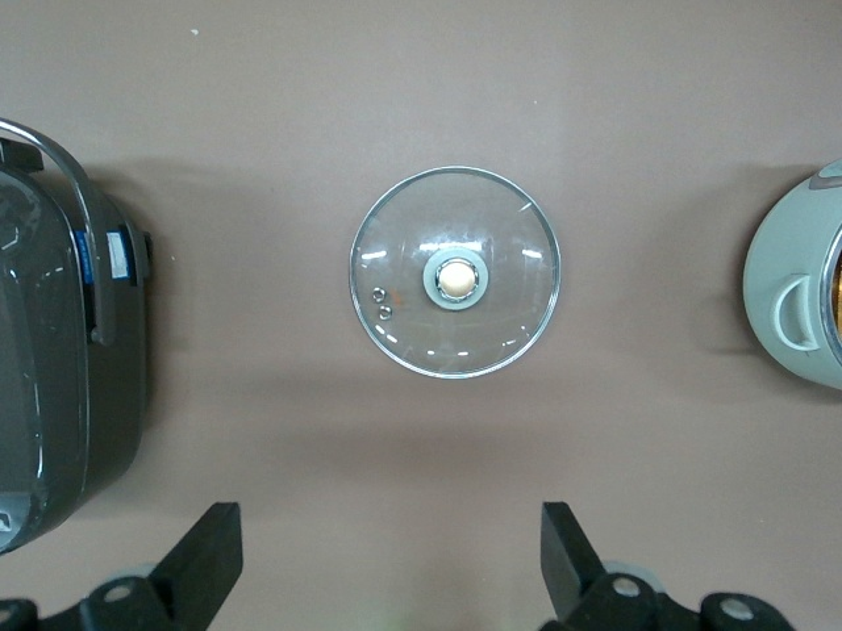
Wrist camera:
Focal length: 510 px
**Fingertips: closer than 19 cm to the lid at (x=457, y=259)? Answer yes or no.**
no

